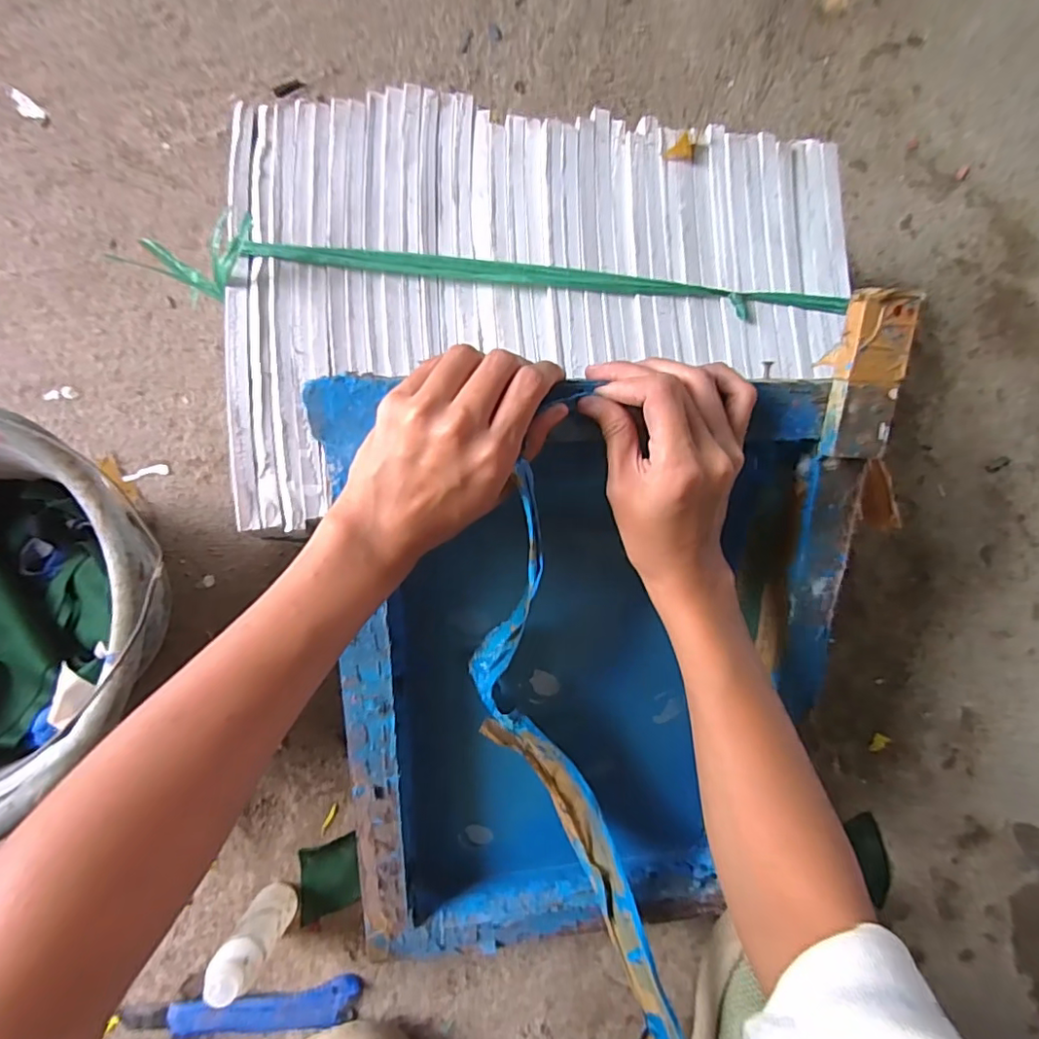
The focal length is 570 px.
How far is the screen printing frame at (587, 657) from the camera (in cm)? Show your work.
Endpoints: (393, 378), (393, 955)
Actual size ≈ 37.8 cm
Size in pixels = 955 - 378 = 577 px
Depth = focal length * actual size / size in pixels = 570 * 37.8 / 577 = 37.3 cm
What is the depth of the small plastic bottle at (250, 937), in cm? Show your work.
Endpoints: (290, 884), (209, 1006)
Actual size ≈ 10.0 cm
Size in pixels = sqrt((290 - 209)^2 + (1006 - 884)^2) = 146 px
Depth = focal length * actual size / size in pixels = 570 * 10.0 / 146 = 39.0 cm
